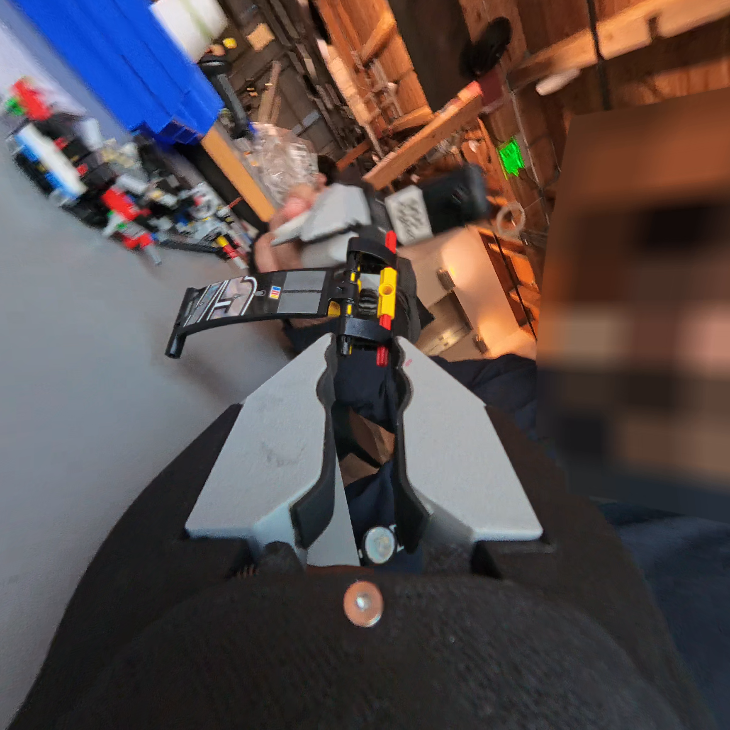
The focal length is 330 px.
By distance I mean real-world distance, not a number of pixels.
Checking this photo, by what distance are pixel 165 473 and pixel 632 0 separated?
12.942 feet

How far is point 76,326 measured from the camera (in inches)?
6.07

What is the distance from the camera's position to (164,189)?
26.4cm

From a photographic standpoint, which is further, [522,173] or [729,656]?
[522,173]

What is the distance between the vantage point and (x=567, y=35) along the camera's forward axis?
2.96 meters

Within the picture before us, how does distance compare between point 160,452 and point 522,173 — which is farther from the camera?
point 522,173

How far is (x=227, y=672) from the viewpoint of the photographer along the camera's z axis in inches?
1.68

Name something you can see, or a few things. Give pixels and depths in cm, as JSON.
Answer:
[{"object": "black-and-yellow brick assembly", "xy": [366, 300], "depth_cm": 14.7}]

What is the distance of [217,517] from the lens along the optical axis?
65 mm

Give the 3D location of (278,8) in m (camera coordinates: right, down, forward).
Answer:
(-1.238, -5.100, 4.883)

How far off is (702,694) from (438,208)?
35.1cm

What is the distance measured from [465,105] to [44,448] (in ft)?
15.12

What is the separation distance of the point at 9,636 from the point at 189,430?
0.330 feet

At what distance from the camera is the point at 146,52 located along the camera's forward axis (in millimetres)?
355

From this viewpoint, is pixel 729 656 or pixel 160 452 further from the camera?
pixel 729 656

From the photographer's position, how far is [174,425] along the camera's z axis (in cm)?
16.9

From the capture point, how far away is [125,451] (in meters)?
0.14

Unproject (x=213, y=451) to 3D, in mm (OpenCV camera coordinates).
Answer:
(-36, 21, 79)
